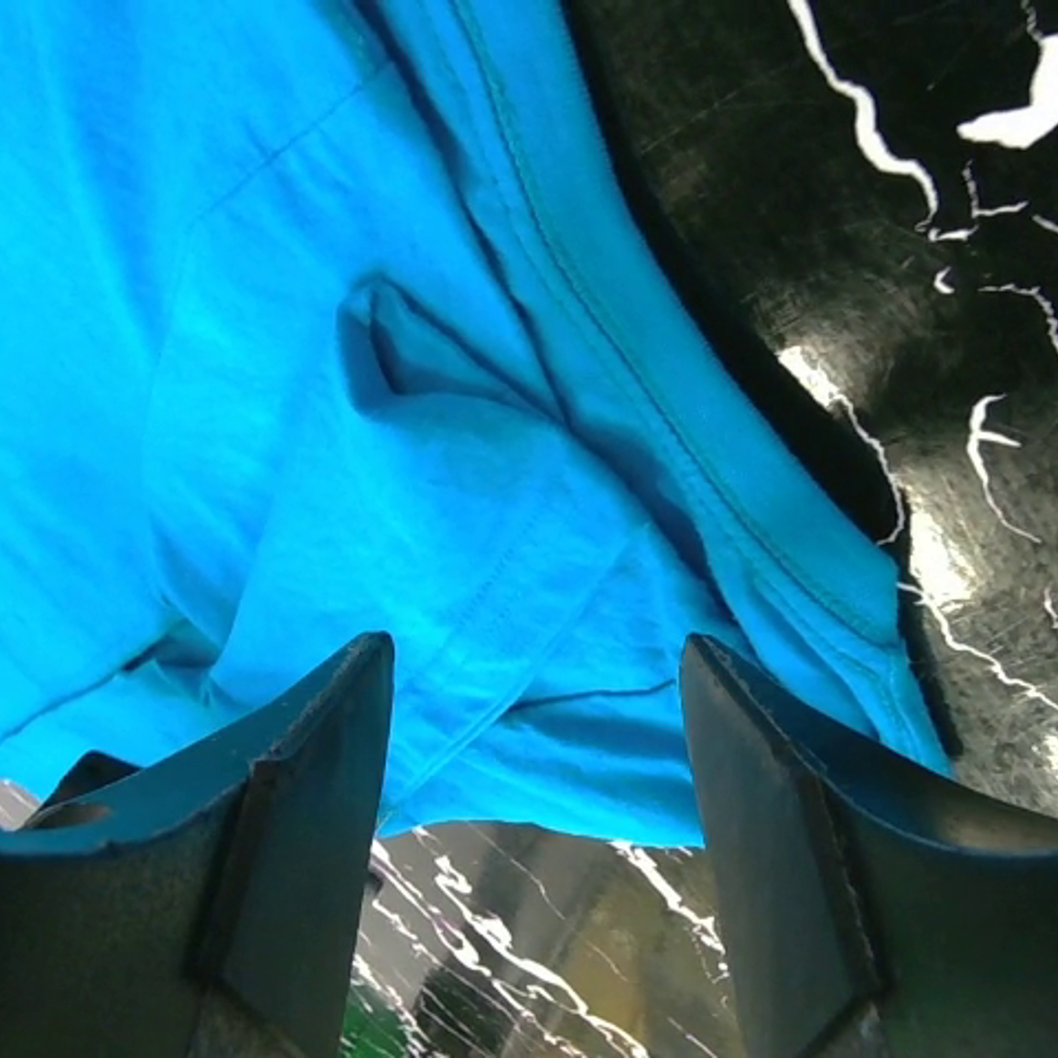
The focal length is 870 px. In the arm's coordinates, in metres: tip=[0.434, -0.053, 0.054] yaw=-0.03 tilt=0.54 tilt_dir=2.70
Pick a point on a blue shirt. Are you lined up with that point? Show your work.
Blue shirt: at (384, 375)
Spot straight below the gripper: (616, 545)
Gap right in the image ≈ -0.053 m
Gap up in the image ≈ 0.025 m
Image right, in the arm's axes = (cos(yaw), sin(yaw)) = (cos(-0.03), sin(-0.03)) = (1.000, -0.030)
Image up, in the arm's axes = (-sin(yaw), cos(yaw)) = (0.030, 1.000)
Move = gap right × image right + gap up × image up = -0.053 × (1.000, -0.030) + 0.025 × (0.030, 1.000) = (-0.052, 0.027) m
New position = tip + move = (0.434, -0.053) + (-0.052, 0.027) = (0.382, -0.026) m
Distance to move = √((-0.052)² + 0.027²) = 0.059 m
Lined up (within 0.02 m)? 0.059 ≥ 0.02, so no
